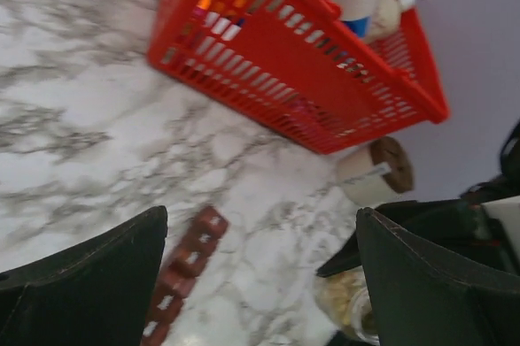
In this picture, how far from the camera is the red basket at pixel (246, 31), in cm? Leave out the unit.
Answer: 41.3
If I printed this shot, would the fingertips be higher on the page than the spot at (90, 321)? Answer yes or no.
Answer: yes
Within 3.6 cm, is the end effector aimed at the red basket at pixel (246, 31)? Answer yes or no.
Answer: no
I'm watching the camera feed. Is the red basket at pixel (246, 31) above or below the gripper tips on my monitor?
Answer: above
